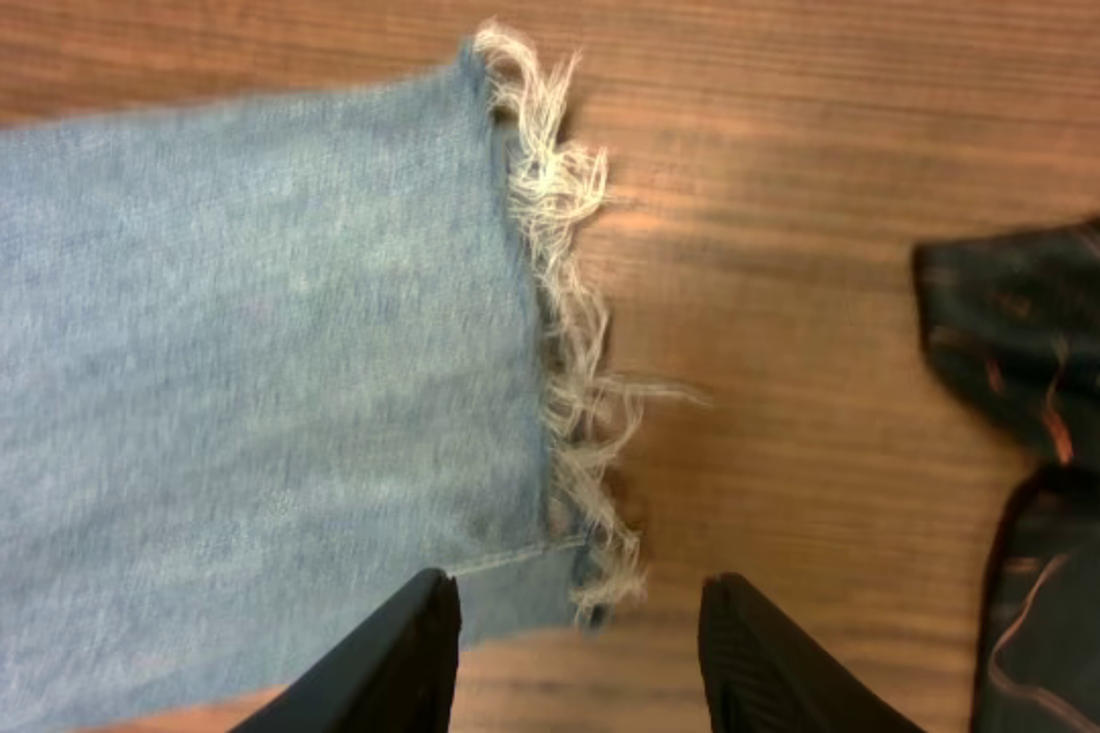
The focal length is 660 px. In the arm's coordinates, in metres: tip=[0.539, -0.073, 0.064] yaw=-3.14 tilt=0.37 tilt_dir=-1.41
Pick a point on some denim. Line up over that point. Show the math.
Denim: pixel (241, 436)
Where the gripper would land: (593, 490)
Offset right in the picture ≈ -0.090 m
Offset up in the picture ≈ 0.011 m
Picture right, in the arm's axes = (cos(yaw), sin(yaw)) = (cos(-3.14), sin(-3.14)) = (-1.000, -0.002)
Picture up, in the arm's axes = (-sin(yaw), cos(yaw)) = (0.002, -1.000)
Move = offset right * picture right + offset up * picture up = -0.090 * (-1.000, -0.002) + 0.011 * (0.002, -1.000) = (0.090, -0.011) m
New position = tip + move = (0.539, -0.073) + (0.090, -0.011) = (0.629, -0.084) m
Length of the move = sqrt(0.090^2 + (-0.011)^2) = 0.091 m
Lined up already (within 0.02 m)? 0.091 >= 0.02, so no
